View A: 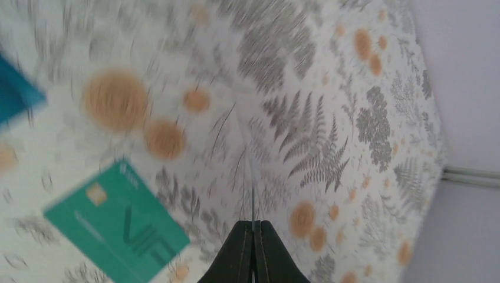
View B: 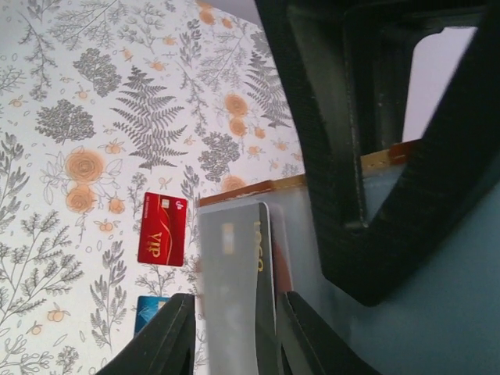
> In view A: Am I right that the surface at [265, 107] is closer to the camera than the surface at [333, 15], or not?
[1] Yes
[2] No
1
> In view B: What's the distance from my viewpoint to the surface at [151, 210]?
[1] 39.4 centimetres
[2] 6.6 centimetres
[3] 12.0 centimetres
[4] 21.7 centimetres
1
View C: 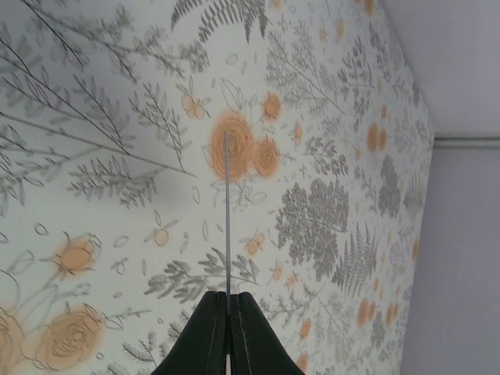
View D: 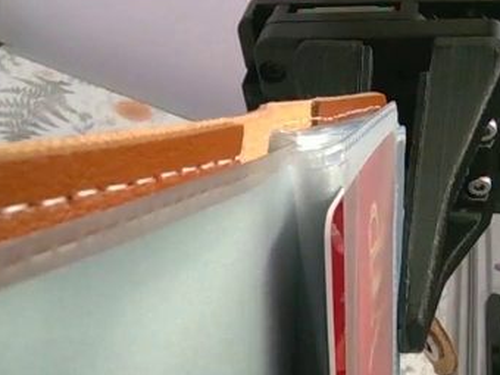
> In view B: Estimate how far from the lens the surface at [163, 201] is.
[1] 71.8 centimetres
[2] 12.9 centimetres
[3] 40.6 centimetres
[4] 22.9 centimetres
3
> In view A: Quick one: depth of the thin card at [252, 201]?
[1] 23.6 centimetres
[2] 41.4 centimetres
1
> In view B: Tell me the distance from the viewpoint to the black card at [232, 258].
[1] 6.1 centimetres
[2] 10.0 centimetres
2
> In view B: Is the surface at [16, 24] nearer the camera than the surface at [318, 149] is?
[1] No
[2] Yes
1
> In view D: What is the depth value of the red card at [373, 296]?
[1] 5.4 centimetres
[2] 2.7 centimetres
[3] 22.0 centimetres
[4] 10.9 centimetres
4
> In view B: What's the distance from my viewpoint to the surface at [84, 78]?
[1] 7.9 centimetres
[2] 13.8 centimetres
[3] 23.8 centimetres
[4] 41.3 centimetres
4
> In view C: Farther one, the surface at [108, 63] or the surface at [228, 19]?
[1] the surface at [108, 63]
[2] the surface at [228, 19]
2
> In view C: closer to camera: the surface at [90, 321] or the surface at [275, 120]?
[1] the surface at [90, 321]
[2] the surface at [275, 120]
1
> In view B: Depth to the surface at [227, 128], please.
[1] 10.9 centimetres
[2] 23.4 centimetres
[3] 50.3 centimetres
3
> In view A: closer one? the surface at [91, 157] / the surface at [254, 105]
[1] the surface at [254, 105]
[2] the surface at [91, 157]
2
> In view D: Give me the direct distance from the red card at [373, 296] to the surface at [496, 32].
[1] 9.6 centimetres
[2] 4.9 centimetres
1
